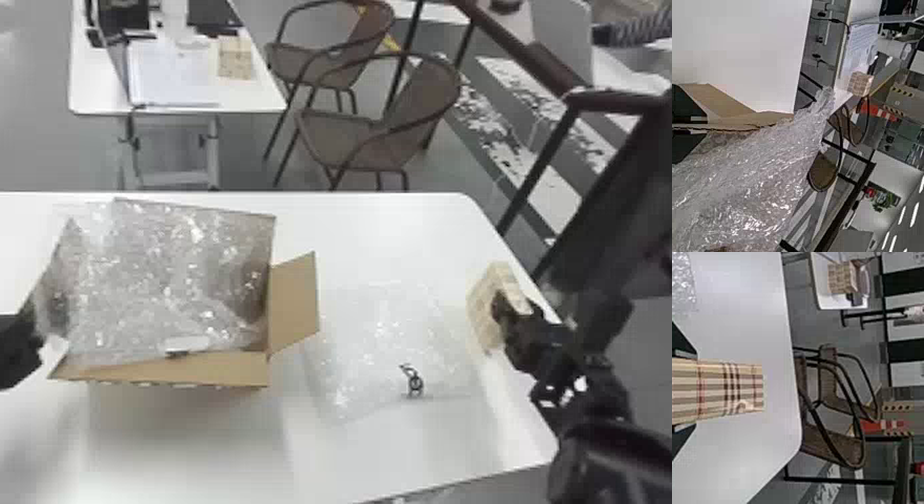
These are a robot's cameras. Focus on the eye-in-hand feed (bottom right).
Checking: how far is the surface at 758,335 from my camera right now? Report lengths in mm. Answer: In this image, the depth of the surface at 758,335 is roughly 451 millimetres.
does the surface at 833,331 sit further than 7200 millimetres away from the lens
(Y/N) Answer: N
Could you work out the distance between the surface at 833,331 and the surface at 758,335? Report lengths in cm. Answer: The surface at 758,335 lies at a distance from the surface at 833,331 of about 357.9 centimetres.
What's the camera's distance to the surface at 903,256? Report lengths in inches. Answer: The surface at 903,256 is at a depth of 379.1 inches.
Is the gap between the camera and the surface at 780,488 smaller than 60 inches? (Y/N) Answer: N
